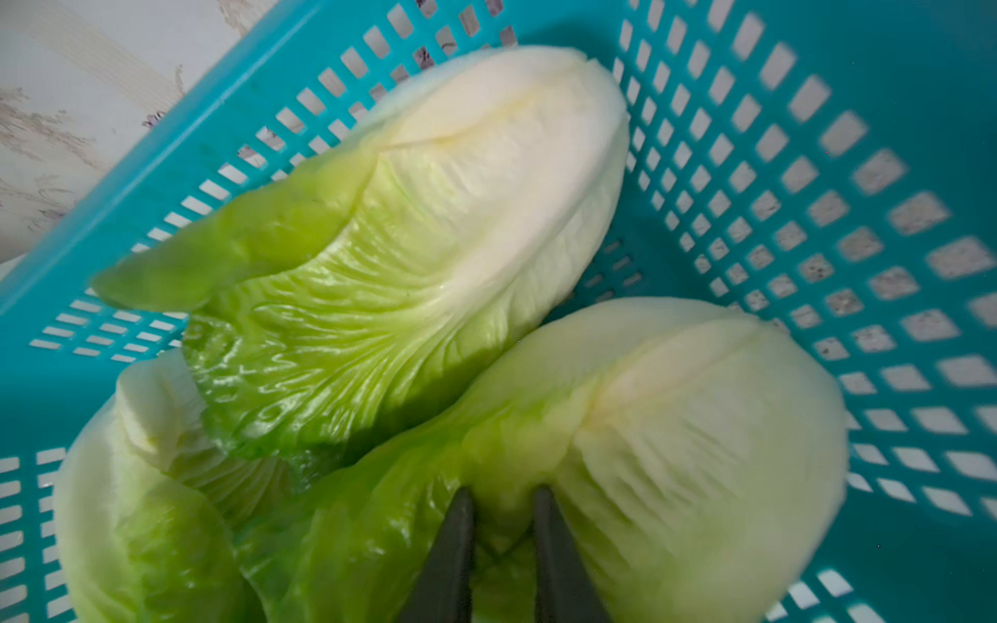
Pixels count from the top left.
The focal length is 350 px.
Must the end effector translate rightward to align with the turquoise perforated plastic basket at (889, 216)? (yes/no)
Answer:
Yes.
Depth of the turquoise perforated plastic basket at (889, 216) from the viewer? Answer in a sentence.
Answer:
It's about 7.5 cm away.
Seen from my wrist camera, is the turquoise perforated plastic basket at (889, 216) above or below my line, and how far? Answer in a sentence.
Answer:
Moving 7.1 cm up aligns it.
